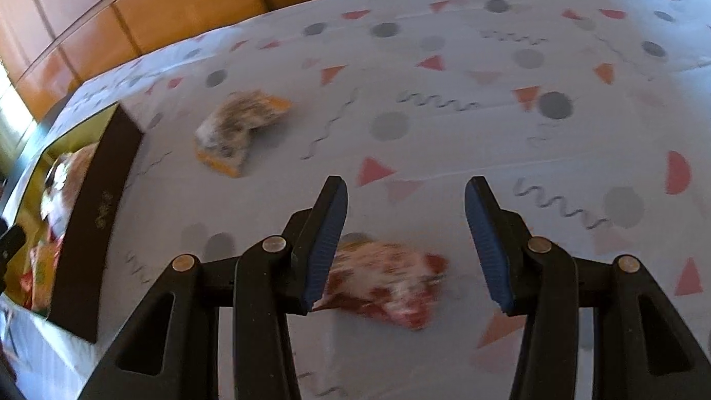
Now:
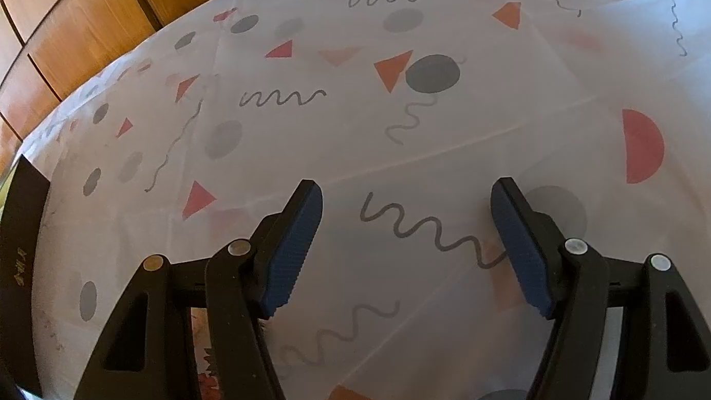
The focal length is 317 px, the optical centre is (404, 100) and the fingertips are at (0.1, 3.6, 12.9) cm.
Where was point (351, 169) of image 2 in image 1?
[507, 161]
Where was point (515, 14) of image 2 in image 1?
[609, 73]
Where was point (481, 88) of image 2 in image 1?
[587, 121]
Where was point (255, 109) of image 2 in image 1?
[416, 107]
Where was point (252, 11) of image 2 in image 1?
[389, 18]
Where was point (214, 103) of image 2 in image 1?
[371, 94]
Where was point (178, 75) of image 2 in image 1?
[318, 61]
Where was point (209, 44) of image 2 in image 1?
[349, 40]
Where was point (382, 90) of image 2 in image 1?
[521, 111]
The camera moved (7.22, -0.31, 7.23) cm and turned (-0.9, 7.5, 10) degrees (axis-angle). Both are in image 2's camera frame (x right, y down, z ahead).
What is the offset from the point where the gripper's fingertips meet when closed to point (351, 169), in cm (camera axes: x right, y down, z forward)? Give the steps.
Same point in image 1: (507, 161)
Lens distortion: too large to triangulate
Depth by eye ~ 14.0 cm
Right of the camera = (x - centre x) * depth / focal length = (351 - 404) * 14.0 / 317 = -2.3 cm
Down from the camera = (y - centre y) * depth / focal length = (169 - 100) * 14.0 / 317 = 3.0 cm
From the fingertips = (right, down, depth) - fingertips = (-2.3, 3.0, 14.0) - (0.1, 3.6, 12.9) = (-2.4, -0.6, 1.1) cm
If I closed now, would that point be between the fingertips? maybe
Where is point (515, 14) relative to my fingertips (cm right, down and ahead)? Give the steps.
Same point in image 1: (609, 73)
Lens distortion: too large to triangulate
Depth by eye ~ 20.1 cm
Right of the camera ~ 7.5 cm
Down from the camera ~ -5.8 cm
From the fingertips = (right, down, depth) - fingertips = (7.5, -5.8, 20.1) - (0.1, 3.6, 12.9) = (7.4, -9.4, 7.2) cm
If I closed now, would that point be between the fingertips? no
